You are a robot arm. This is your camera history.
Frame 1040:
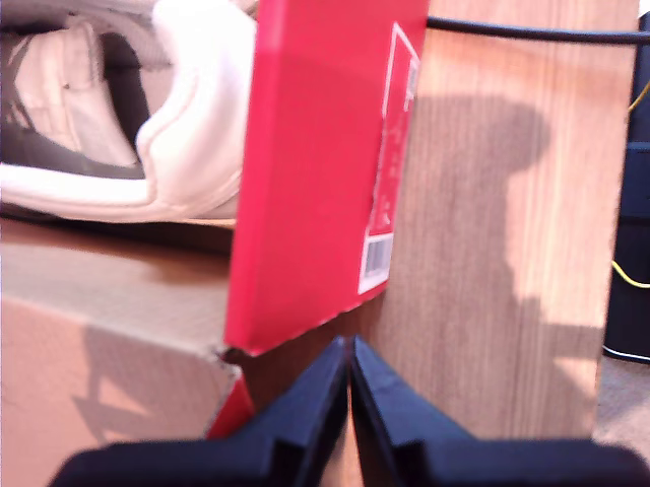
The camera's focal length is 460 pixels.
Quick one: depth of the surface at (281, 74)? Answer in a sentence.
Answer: Seen from the camera, the surface at (281, 74) lies at a depth of 81 mm.
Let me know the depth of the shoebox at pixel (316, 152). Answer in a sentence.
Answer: Seen from the camera, the shoebox at pixel (316, 152) lies at a depth of 100 mm.
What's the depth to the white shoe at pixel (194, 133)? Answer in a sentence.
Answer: From the lens, the white shoe at pixel (194, 133) is about 127 mm away.
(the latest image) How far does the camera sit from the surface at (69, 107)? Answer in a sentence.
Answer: The surface at (69, 107) lies at roughly 188 mm from the camera.
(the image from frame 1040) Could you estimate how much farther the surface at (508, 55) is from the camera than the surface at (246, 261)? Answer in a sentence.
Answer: Subtracting the depth of the surface at (246, 261) from that of the surface at (508, 55) gives 82 mm.
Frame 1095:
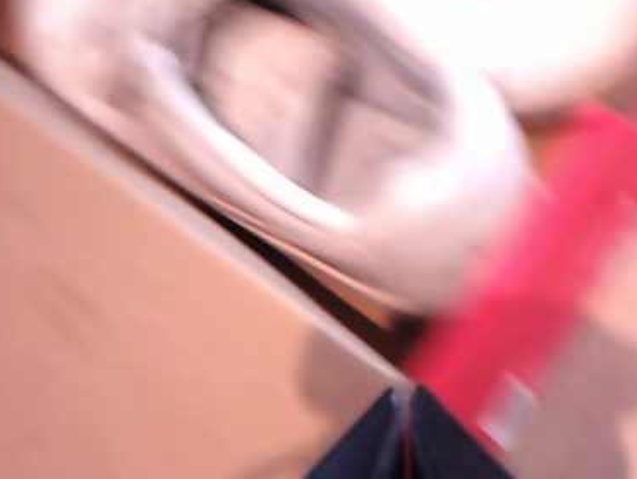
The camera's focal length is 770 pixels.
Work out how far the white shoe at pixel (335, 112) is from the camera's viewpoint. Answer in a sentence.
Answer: From the viewpoint of this photo, the white shoe at pixel (335, 112) is 301 mm away.
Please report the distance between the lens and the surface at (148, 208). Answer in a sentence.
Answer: The camera sees the surface at (148, 208) at a depth of 223 mm.
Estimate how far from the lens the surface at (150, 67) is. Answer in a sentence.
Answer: Seen from the camera, the surface at (150, 67) lies at a depth of 269 mm.
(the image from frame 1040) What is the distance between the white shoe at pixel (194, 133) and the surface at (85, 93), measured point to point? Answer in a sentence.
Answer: The 3D distance between the white shoe at pixel (194, 133) and the surface at (85, 93) comes to 91 mm.
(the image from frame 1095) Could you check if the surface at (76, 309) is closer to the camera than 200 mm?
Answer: No.
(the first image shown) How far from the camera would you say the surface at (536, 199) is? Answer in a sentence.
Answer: Along the camera's viewing axis, the surface at (536, 199) is 165 mm out.
